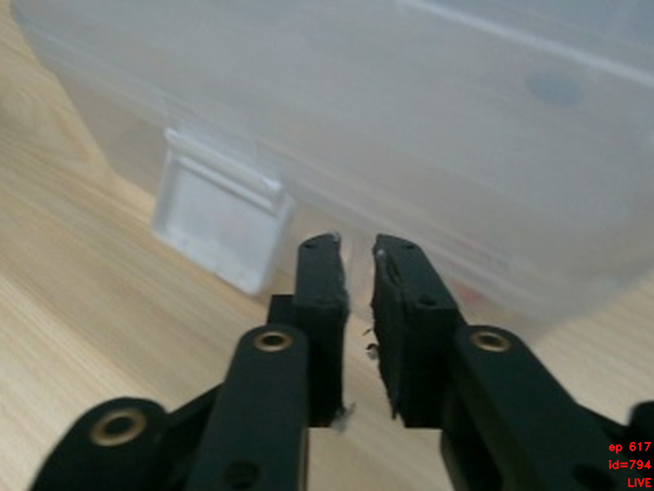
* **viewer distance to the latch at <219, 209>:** 19.2 cm
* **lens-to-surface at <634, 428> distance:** 6.2 cm
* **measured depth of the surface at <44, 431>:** 21.8 cm
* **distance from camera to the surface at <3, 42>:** 39.2 cm
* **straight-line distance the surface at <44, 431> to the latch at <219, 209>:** 14.7 cm
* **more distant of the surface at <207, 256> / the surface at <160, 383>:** the surface at <160, 383>
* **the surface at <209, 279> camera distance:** 26.6 cm
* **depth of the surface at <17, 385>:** 22.9 cm
